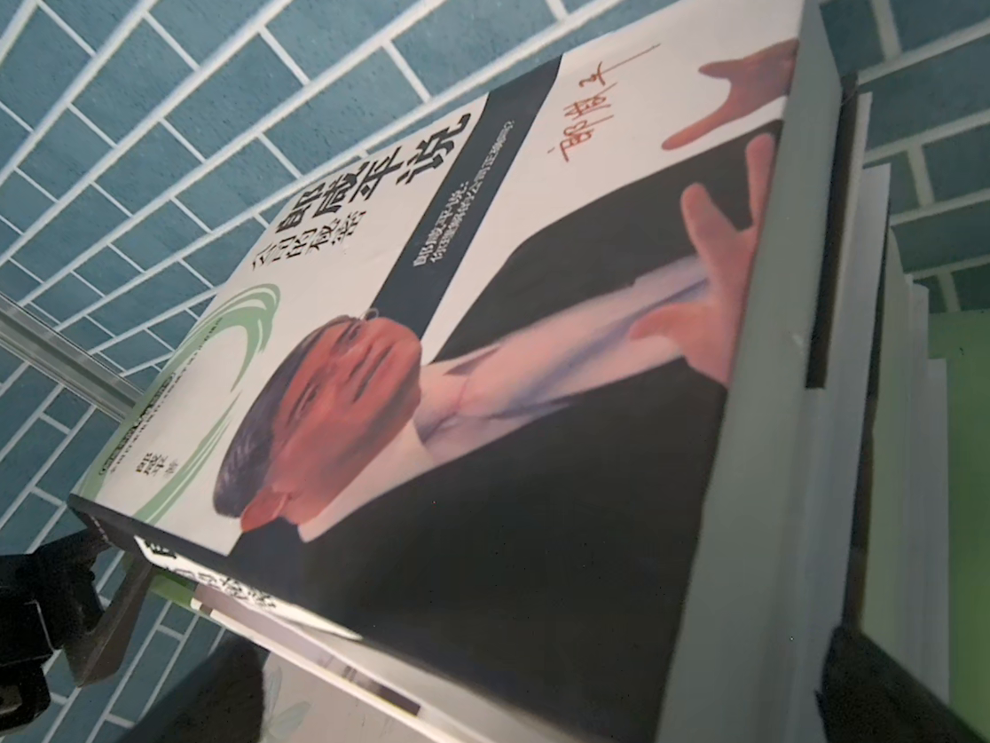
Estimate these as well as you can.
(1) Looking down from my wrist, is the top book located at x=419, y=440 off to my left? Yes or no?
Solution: Yes
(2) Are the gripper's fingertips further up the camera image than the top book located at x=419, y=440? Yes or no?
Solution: No
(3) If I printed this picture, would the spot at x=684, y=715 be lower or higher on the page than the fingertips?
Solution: Lower
